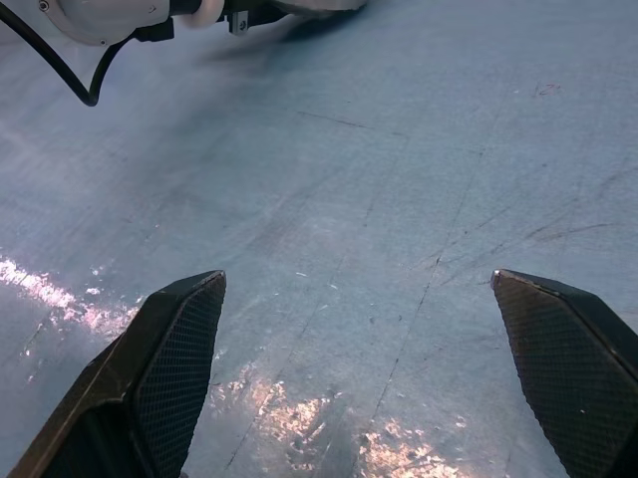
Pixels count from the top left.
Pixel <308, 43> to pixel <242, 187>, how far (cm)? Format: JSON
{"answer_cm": 16.1}
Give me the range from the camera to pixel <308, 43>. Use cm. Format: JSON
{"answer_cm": 32.3}
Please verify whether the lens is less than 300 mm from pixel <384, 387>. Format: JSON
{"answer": true}
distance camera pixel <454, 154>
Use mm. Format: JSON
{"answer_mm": 196}
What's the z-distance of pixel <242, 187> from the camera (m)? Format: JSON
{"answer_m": 0.237}
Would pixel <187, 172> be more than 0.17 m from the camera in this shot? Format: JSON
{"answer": true}
